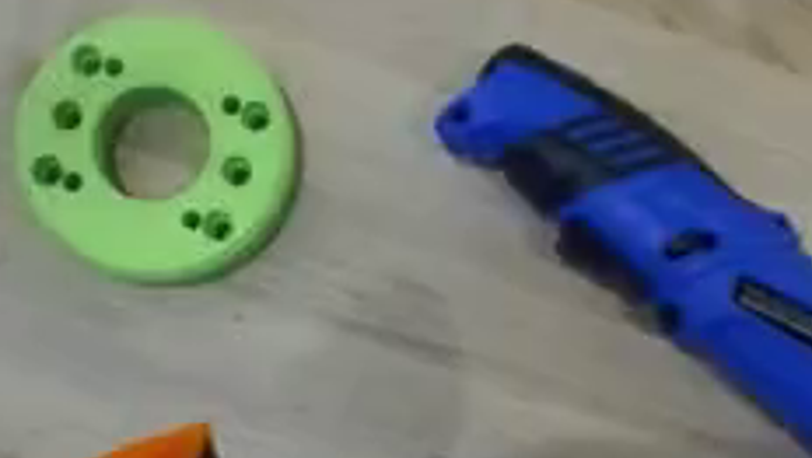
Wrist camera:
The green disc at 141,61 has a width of 9 centimetres.
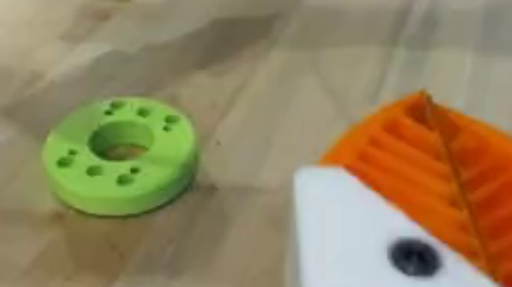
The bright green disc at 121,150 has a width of 9 centimetres.
